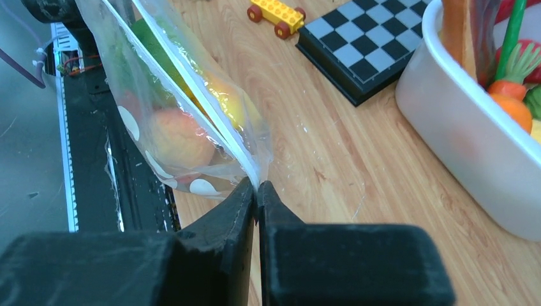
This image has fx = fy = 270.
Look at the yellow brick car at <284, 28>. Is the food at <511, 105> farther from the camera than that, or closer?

closer

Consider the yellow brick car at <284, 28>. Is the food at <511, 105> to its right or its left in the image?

right

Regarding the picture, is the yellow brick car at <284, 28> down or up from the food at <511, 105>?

up

